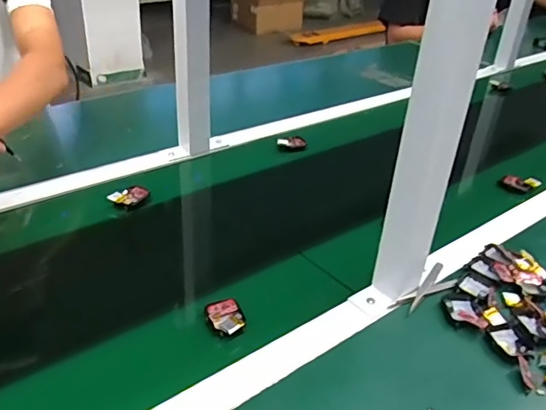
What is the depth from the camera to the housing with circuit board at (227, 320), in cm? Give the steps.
Edge pixels: (217, 301), (232, 335)
Real size across the line of sight ≈ 4.0 cm
Size in the image = √((232 − 217)² + (335 − 301)²) = 37 px
Focal length ≈ 520 px
Depth = focal length × real size / size in the image = 520 × 4.0 / 37 = 56.2 cm
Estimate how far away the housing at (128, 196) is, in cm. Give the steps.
Edge pixels: (111, 202), (149, 190)
Real size across the line of sight ≈ 5.6 cm
Size in the image = √((149 − 111)² + (202 − 190)²) = 40 px
Depth = focal length × real size / size in the image = 520 × 5.6 / 40 = 72.8 cm
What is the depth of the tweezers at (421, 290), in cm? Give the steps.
Edge pixels: (390, 308), (440, 262)
Real size across the line of sight ≈ 8.0 cm
Size in the image = √((440 − 390)² + (308 − 262)²) = 68 px
Depth = focal length × real size / size in the image = 520 × 8.0 / 68 = 61.2 cm
